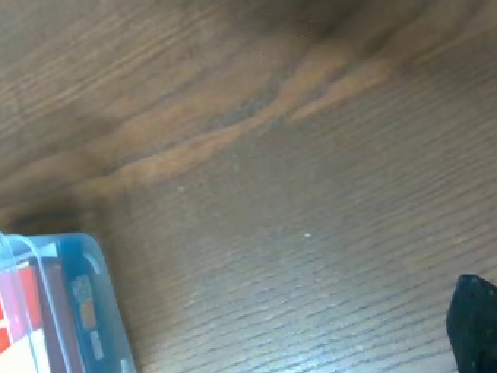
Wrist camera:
How far is it, along the gripper's heading, from the fingertips to the container near x=53, y=350?
Answer:
106 mm
Need the left-right offset of the container near x=53, y=350 wrt the fingertips.
Answer:
Left 85 mm
